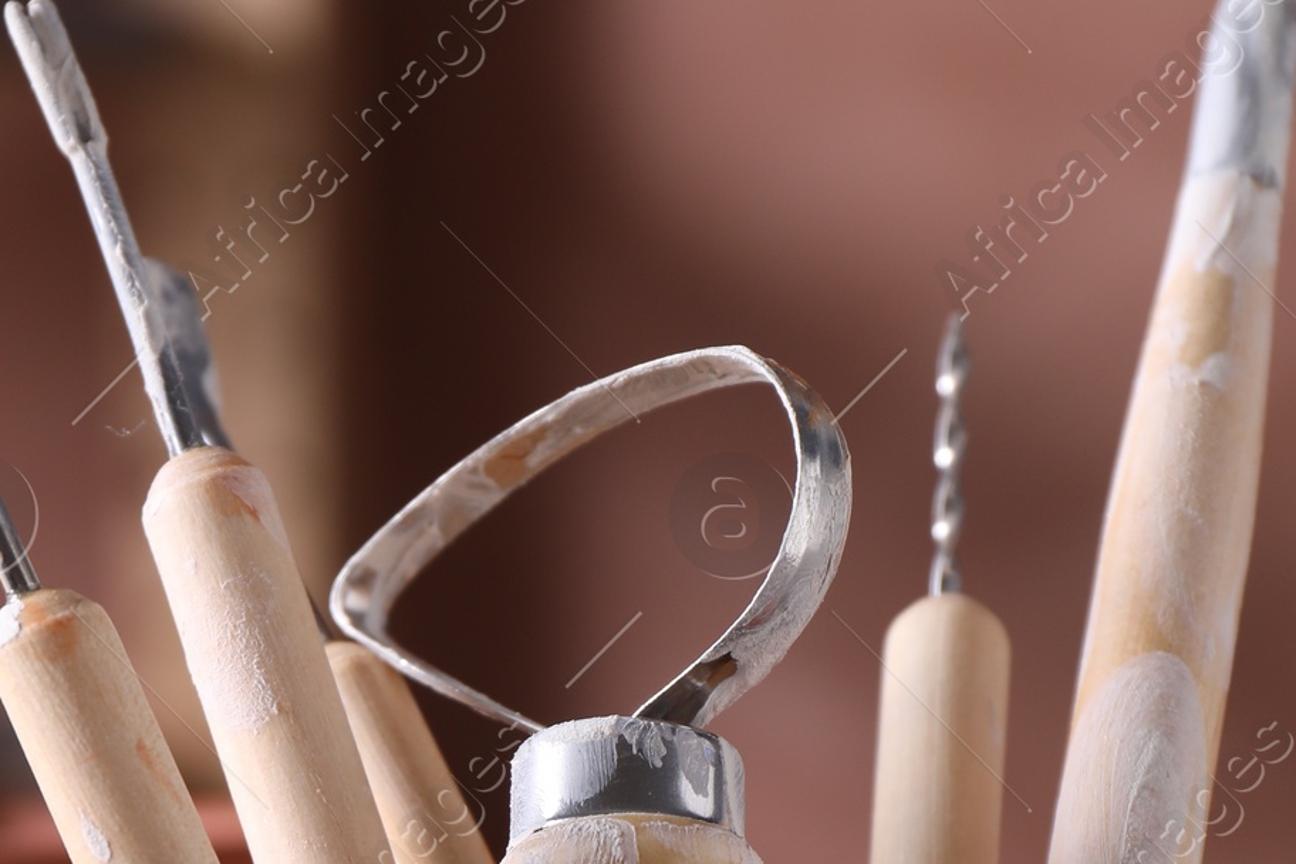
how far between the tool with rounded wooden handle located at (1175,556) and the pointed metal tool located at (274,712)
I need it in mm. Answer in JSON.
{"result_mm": 81}

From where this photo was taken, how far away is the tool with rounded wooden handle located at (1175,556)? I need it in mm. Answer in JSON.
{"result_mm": 423}

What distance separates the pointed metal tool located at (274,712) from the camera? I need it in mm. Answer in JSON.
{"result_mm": 411}

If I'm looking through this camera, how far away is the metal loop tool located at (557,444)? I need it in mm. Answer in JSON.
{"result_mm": 419}

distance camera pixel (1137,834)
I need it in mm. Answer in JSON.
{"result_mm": 417}

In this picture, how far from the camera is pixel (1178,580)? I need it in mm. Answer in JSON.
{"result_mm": 423}

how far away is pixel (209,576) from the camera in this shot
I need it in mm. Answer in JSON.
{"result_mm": 409}

